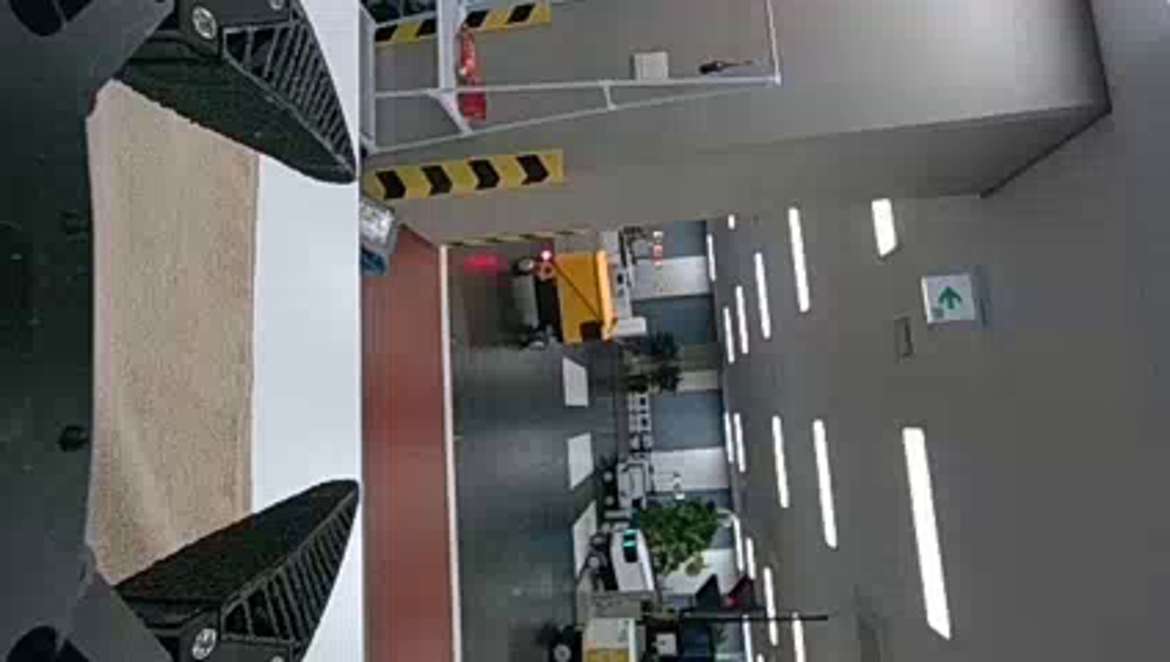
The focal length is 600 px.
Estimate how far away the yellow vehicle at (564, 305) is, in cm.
485.5
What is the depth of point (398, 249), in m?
2.715
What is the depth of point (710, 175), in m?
2.398
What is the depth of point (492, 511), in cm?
381.9
